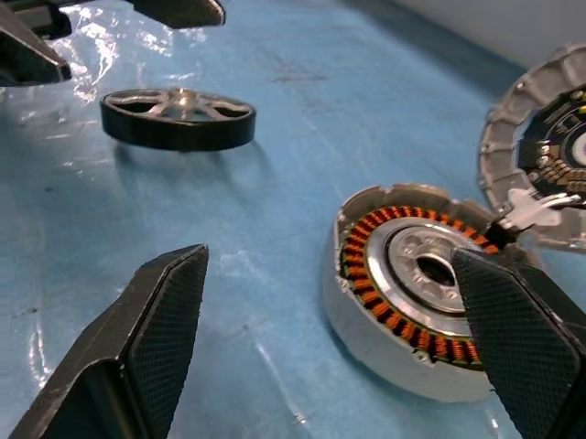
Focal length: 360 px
What is the depth separation between pixel <490, 347> and pixel <51, 252>, the farther of the two?
A) 1.2 centimeters
B) 2.2 centimeters
C) 7.9 centimeters
D) 4.2 centimeters
C
What is the depth separation between pixel <386, 204> and pixel <328, 91>, the farther of the two?
A) 28.9 centimeters
B) 16.6 centimeters
B
What is the depth separation between pixel <539, 391> and pixel <99, 273>, the farther of the two?
A) 9.3 centimeters
B) 17.0 centimeters
C) 31.0 centimeters
A
I want to know how far pixel <33, 229> is from the camera.
A) 17.1 centimeters
B) 7.9 centimeters
A
Distance of pixel <539, 391> relative to pixel <33, 229>?
A) 13.0 centimeters
B) 19.9 centimeters
B
